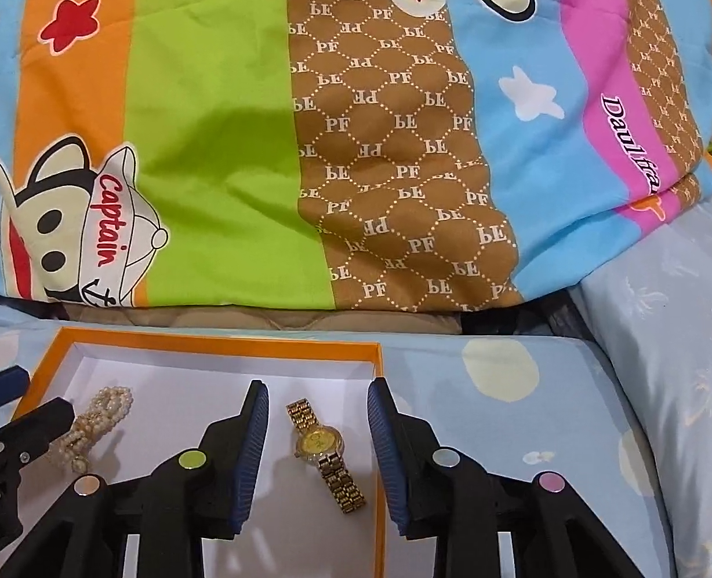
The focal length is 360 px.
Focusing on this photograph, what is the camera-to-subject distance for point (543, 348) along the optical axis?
0.217 m

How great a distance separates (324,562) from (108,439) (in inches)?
5.41

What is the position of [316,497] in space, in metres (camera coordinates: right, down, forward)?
(-0.016, 0.097, 0.147)

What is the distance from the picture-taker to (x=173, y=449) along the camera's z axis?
0.159m

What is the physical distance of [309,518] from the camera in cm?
13.8

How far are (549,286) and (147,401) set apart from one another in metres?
0.273

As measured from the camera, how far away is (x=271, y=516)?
13.8cm

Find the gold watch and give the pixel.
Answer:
[326,456]

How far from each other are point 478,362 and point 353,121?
18.7 cm

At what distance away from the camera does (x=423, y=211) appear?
0.759ft

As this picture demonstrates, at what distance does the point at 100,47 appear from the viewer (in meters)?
0.208

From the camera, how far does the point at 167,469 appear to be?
0.066 metres

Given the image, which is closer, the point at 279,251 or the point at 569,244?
the point at 569,244

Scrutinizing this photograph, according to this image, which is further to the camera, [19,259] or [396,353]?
[19,259]

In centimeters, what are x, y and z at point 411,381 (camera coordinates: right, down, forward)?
(3.2, 5.2, 19.7)

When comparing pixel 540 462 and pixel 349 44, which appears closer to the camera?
pixel 540 462

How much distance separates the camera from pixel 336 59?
239 mm

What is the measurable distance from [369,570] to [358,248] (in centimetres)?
21.1
